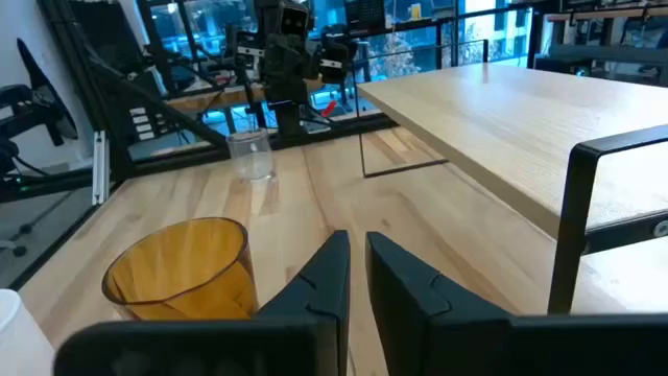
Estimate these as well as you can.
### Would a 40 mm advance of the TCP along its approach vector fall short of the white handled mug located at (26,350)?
yep

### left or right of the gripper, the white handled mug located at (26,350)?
left

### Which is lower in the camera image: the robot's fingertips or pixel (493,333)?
pixel (493,333)

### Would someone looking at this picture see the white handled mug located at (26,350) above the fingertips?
nope

